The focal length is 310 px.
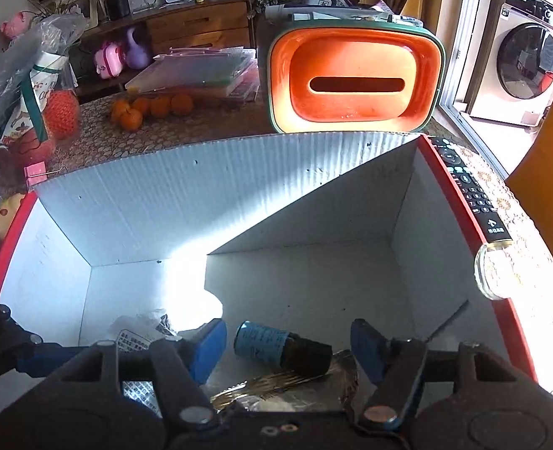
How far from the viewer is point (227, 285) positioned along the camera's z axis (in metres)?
0.239

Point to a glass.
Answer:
[493, 271]

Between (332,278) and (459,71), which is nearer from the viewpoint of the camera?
(332,278)

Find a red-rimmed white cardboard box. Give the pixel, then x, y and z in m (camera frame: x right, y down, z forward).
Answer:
[212,184], at (-0.042, -0.027, 0.203)

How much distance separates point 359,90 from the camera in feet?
0.969

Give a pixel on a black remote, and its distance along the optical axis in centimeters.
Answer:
(469, 187), 27.8 centimeters

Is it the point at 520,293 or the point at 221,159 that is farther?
the point at 520,293

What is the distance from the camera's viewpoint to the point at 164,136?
394mm

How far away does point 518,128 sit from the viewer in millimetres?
1404

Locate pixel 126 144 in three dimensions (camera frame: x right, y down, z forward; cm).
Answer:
(-21.0, -11.6, 39.2)

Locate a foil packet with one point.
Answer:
(284, 389)

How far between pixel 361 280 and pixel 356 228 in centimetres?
4.2

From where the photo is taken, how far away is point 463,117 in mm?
1316

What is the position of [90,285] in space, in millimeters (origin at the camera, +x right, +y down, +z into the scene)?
(-170, 51, 244)

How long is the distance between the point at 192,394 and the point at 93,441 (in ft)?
0.084

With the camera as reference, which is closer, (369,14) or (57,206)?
(57,206)

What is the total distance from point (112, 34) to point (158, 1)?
33.9cm

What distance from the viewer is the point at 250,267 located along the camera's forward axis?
24.8cm

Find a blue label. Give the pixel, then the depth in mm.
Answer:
(279, 347), 164 mm

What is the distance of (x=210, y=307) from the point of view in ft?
0.745

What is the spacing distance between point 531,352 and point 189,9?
1691 mm

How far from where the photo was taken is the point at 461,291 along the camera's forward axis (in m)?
0.138
